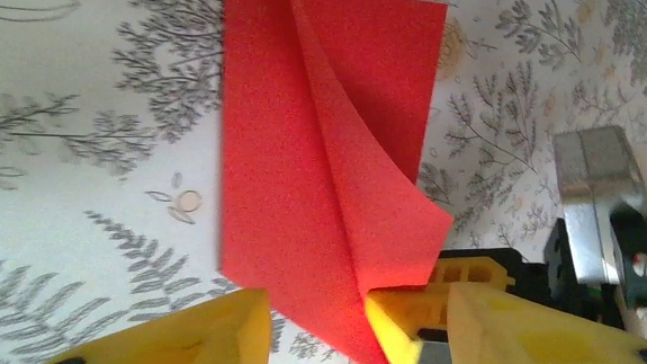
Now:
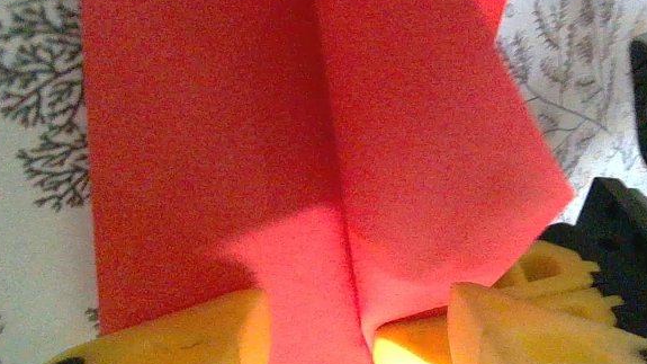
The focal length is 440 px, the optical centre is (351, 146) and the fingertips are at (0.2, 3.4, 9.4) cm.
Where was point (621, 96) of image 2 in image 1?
[543, 146]
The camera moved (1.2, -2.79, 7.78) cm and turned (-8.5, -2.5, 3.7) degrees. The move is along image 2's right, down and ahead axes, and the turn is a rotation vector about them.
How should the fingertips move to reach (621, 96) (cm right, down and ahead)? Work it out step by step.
Match in image 1: (543, 146)
Lens distortion: small
With the camera's turn undone = (543, 146) rotated by (8.5, 2.5, -3.7) degrees = (567, 66)
Shift in x = 567 - 621 = -54 px
Pixels from centre = 567 - 351 = 216 px
Depth = (focal length * move right - pixels from centre * move ahead) / shift = (440 * 1.2 - 216 * 7.78) / (-54) = (528 - 1680.48) / (-54) = -1152.48 / (-54) = 21.3 cm
Right of the camera = (x - centre x) * depth / focal length = (621 - 351) * 21.3 / 440 = 13.1 cm
Down from the camera = (y - centre y) * depth / focal length = (96 - 146) * 21.3 / 440 = -2.4 cm
Offset = (right, down, depth) - fingertips = (13.1, -2.4, 21.3) - (0.2, 3.4, 9.4) = (12.9, -5.8, 11.9) cm
Between the fingers? no
